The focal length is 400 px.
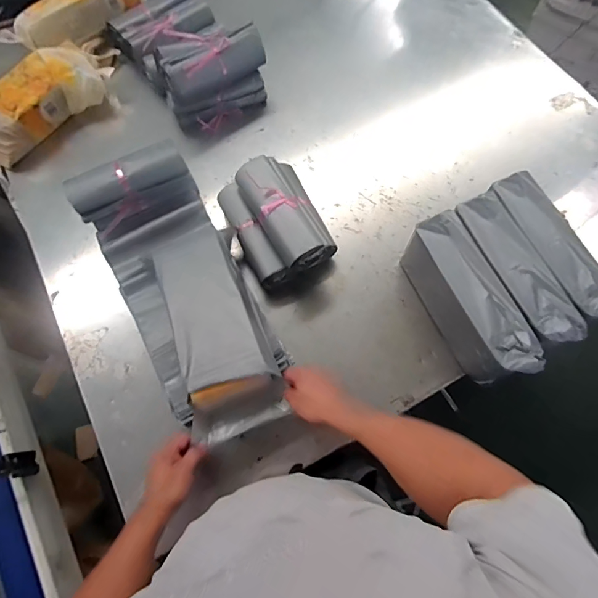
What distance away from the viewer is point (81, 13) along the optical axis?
1035mm

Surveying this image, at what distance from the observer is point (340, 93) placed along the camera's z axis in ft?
3.527

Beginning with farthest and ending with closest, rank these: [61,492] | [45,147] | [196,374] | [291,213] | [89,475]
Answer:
1. [89,475]
2. [61,492]
3. [45,147]
4. [291,213]
5. [196,374]

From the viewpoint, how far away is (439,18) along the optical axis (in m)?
1.178

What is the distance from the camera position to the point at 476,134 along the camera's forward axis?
101.6 centimetres

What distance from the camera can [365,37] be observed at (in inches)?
44.38

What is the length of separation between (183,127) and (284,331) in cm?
58.2

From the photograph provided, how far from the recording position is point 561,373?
178.6 cm

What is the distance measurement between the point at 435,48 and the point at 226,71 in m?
0.619

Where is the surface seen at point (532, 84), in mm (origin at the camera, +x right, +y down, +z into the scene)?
(622, -570, 1064)

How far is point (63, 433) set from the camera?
151.1 cm

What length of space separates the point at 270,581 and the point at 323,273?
65.3cm

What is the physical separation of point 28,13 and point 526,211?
1.278m

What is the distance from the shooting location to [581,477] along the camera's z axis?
1.711 metres

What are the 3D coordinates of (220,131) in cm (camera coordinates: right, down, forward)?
(-20.2, -43.2, 103.0)

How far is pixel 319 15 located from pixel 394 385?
41.10 inches

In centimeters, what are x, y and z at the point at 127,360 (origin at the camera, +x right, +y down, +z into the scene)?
(-34.7, 12.4, 81.2)

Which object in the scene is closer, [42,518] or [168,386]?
[168,386]

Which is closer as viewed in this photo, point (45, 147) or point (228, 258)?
point (228, 258)

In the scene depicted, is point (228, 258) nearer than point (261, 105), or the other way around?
point (228, 258)

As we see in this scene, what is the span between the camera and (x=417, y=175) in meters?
0.964

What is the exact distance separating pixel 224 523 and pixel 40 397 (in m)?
1.463

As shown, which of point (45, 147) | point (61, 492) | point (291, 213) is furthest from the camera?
point (61, 492)
